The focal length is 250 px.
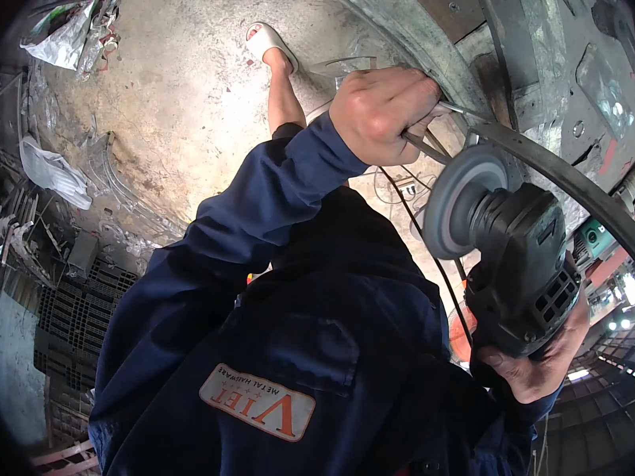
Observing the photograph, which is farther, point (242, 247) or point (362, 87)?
point (242, 247)

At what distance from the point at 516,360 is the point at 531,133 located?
0.638ft

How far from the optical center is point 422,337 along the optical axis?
222 millimetres

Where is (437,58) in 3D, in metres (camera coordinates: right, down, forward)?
(0.076, -0.116, 0.112)

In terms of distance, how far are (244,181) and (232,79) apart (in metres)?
0.933

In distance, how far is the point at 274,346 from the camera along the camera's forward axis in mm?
176

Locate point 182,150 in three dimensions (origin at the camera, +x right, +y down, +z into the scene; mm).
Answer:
(-729, -464, 1111)

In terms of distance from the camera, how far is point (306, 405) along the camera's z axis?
138 millimetres

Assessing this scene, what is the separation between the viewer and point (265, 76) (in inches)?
34.53

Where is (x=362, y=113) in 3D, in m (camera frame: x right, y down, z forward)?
(0.032, -0.090, 0.160)

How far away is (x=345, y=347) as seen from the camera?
0.170m

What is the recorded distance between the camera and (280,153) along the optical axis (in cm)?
23.7

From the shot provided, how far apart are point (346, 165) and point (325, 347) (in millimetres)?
162

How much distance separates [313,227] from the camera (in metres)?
0.389

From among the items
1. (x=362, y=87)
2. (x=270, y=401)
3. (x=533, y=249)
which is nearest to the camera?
(x=533, y=249)

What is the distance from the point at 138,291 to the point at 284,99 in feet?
2.270

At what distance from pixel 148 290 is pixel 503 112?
13.81 inches

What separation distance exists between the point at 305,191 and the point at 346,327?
129 millimetres

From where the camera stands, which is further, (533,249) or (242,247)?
(242,247)

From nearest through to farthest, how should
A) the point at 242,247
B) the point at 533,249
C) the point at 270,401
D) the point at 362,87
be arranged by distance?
the point at 533,249
the point at 270,401
the point at 362,87
the point at 242,247

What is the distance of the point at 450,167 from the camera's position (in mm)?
116

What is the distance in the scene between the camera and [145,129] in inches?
37.55
